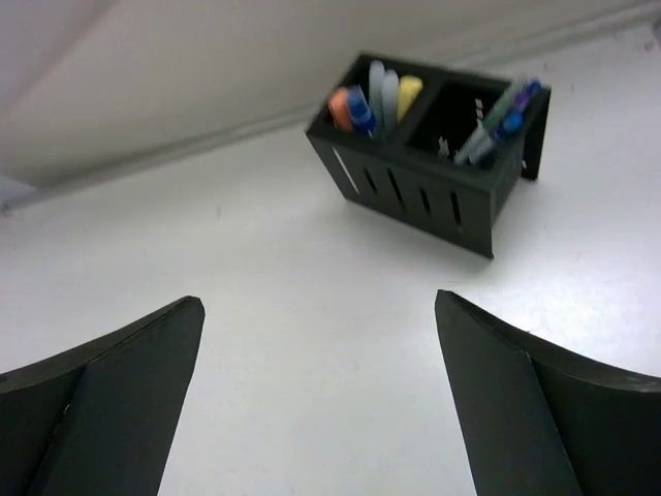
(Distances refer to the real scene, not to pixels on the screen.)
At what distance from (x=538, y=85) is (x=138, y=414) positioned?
1.106 ft

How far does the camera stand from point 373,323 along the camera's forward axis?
0.424 meters

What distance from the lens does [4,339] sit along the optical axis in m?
0.610

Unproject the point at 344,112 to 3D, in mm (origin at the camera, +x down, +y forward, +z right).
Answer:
(-127, 374, 11)

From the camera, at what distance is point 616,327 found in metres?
0.348

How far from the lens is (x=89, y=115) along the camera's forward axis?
61.9 cm

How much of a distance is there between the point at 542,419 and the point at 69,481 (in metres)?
0.089

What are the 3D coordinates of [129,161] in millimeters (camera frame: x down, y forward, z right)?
(-157, 713, -357)

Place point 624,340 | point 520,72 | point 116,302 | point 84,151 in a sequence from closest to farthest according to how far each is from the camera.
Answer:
1. point 624,340
2. point 520,72
3. point 116,302
4. point 84,151

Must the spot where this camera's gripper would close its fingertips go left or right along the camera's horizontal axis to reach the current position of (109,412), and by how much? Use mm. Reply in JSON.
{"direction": "left", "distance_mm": 44}

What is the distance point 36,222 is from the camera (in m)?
0.709

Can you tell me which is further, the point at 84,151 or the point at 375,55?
the point at 84,151

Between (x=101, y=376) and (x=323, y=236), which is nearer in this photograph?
(x=101, y=376)

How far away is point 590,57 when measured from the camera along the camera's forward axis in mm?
467

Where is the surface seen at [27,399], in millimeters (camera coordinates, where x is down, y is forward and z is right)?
(24, 65, -49)

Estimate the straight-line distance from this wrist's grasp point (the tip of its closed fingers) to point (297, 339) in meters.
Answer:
0.308

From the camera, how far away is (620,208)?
1.272 feet

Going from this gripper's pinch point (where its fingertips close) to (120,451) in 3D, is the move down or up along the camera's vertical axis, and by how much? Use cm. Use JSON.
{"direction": "down", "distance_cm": 2.7}

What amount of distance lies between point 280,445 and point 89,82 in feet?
1.761

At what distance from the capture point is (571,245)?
0.389m

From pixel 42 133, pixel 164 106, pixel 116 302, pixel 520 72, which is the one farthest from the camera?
pixel 42 133

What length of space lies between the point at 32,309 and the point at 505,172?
683 mm

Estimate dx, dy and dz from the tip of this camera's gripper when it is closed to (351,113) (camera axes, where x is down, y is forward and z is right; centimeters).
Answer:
(-14.3, 21.8, 2.2)

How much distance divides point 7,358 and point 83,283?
150 millimetres

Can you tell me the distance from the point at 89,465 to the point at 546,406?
89 mm

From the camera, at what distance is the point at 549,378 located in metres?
0.074
